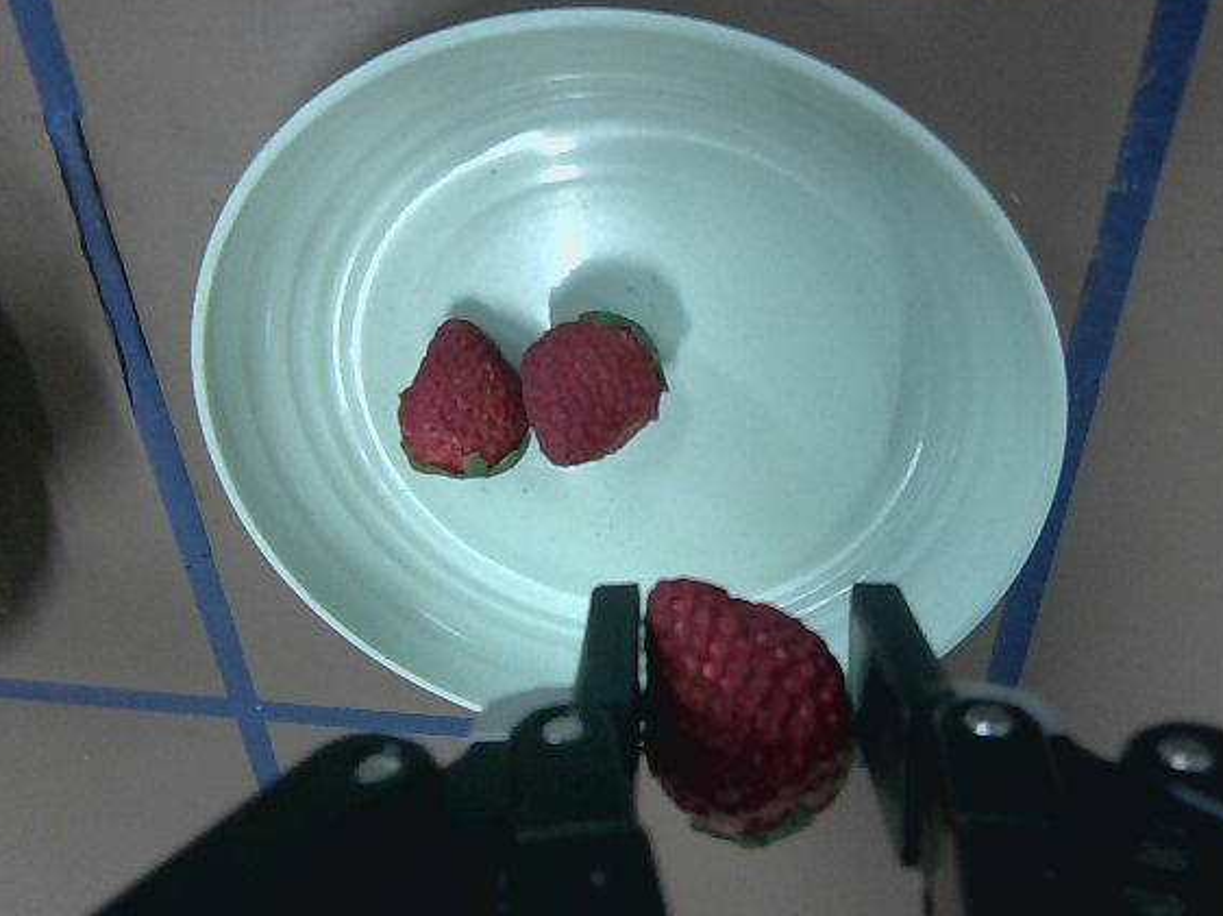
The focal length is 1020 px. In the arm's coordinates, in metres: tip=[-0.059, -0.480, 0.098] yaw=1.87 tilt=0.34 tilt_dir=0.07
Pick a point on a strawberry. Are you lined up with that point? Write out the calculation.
Strawberry: at (749, 719)
Going straight down, the gripper lands at: (749, 638)
Error right in the image ≈ 0.000 m
Error up in the image ≈ 0.014 m (measured parallel to the ground, though from here the point appears below the landing spot)
Image right, in the arm's axes = (cos(yaw), sin(yaw)) = (cos(1.87), sin(1.87)) = (-0.295, 0.956)
Image up, in the arm's axes = (-sin(yaw), cos(yaw)) = (-0.956, -0.295)
Move = error right × image right + error up × image up = 0.000 × (-0.295, 0.956) + 0.014 × (-0.956, -0.295) = (-0.013, -0.004) m
New position = tip + move = (-0.059, -0.480) + (-0.013, -0.004) = (-0.072, -0.484) m
Distance to move = √((-0.013)² + (-0.004)²) = 0.014 m
Lined up (within 0.02 m)? 0.014 < 0.02, so yes
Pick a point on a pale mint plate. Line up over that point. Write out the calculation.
Pale mint plate: at (525, 170)
Going straight down, the gripper lands at: (749, 638)
Error right in the image ≈ -0.052 m
Error up in the image ≈ 0.045 m
Image right, in the arm's axes = (cos(yaw), sin(yaw)) = (cos(1.87), sin(1.87)) = (-0.295, 0.956)
Image up, in the arm's axes = (-sin(yaw), cos(yaw)) = (-0.956, -0.295)
Move = error right × image right + error up × image up = -0.052 × (-0.295, 0.956) + 0.045 × (-0.956, -0.295) = (-0.028, -0.063) m
New position = tip + move = (-0.059, -0.480) + (-0.028, -0.063) = (-0.087, -0.543) m
Distance to move = √((-0.028)² + (-0.063)²) = 0.069 m
Lined up before the move (within 0.02 m)? 0.069 ≥ 0.02, so no
